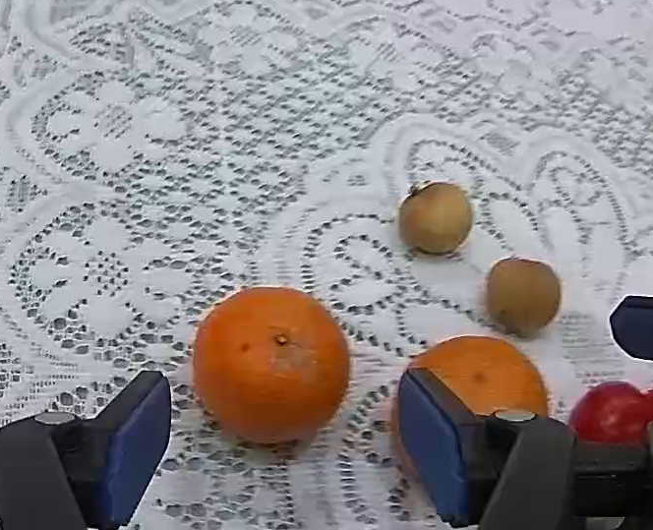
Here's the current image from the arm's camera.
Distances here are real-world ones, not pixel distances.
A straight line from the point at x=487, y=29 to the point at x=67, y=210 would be 268 mm long.
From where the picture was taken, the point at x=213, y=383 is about 188 mm away.
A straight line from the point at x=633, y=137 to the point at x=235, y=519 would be 296 mm long.
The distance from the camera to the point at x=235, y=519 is 191 mm.
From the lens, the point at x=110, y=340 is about 214 mm away.
